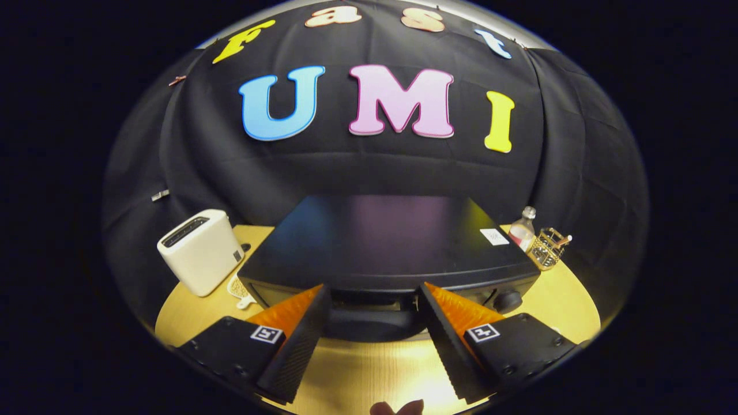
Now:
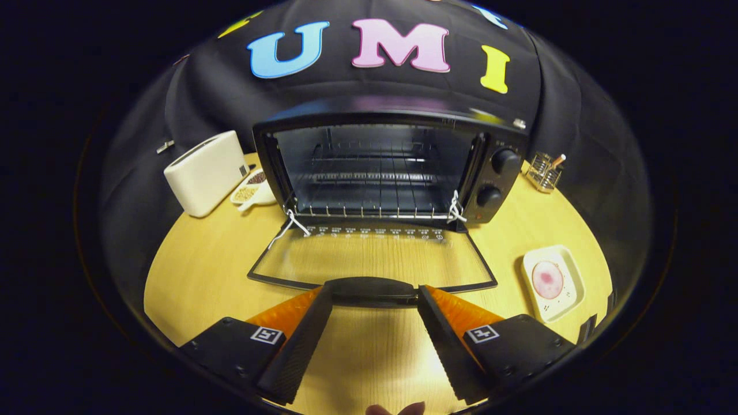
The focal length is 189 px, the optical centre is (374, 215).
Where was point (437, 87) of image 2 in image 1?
[440, 157]
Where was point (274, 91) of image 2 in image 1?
[267, 158]
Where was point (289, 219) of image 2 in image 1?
hidden
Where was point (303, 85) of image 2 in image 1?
[297, 154]
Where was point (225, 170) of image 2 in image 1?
[219, 254]
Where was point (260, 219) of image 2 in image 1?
hidden
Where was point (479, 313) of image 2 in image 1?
on the gripper
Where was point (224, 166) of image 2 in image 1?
[216, 254]
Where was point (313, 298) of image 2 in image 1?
on the gripper
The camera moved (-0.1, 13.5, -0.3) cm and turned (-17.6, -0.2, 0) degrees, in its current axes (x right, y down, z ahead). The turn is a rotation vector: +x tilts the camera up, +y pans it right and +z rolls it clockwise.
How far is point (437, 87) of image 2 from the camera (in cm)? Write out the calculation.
In image 1: (440, 157)
Lens distortion: too large to triangulate
Depth by eye ~ 51.9 cm
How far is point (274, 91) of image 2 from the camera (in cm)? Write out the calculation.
In image 1: (267, 158)
Lens distortion: too large to triangulate
Depth by eye ~ 48.3 cm
